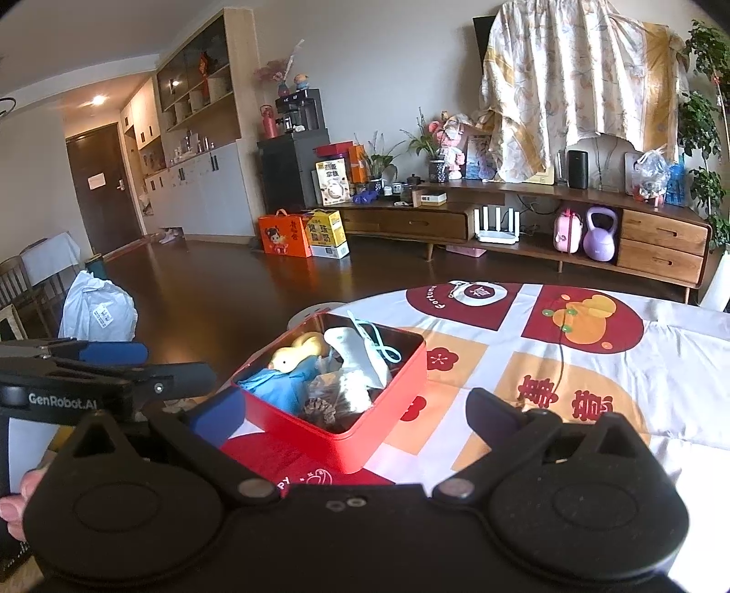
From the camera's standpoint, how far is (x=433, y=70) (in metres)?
1.681

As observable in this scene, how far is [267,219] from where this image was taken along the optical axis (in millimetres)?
2494

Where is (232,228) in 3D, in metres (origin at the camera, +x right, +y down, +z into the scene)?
(-1.221, -0.811, 3.105)

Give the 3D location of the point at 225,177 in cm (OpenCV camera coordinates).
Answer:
(-123.0, -124.6, 282.4)

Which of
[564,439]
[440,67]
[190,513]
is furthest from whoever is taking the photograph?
[440,67]

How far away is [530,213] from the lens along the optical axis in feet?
5.812

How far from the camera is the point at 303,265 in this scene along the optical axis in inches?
90.87

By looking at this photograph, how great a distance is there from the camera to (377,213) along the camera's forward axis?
2069 mm

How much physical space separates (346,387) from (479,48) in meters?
1.994

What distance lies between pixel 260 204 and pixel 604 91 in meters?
2.721

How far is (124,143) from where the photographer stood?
3.930 meters

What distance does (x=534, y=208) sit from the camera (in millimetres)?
1754

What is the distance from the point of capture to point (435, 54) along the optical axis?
1614 mm

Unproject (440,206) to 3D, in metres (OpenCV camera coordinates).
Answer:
(0.473, -0.603, 1.857)

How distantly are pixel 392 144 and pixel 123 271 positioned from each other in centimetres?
322.5

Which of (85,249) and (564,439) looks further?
(85,249)

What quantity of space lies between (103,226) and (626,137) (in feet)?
19.697

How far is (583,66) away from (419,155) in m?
1.224

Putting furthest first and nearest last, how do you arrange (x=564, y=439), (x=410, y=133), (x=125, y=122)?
(x=125, y=122)
(x=410, y=133)
(x=564, y=439)

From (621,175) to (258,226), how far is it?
2.787 metres

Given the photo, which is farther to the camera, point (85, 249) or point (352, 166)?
point (85, 249)

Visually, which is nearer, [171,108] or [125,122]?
[171,108]

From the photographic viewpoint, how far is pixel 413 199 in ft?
6.158
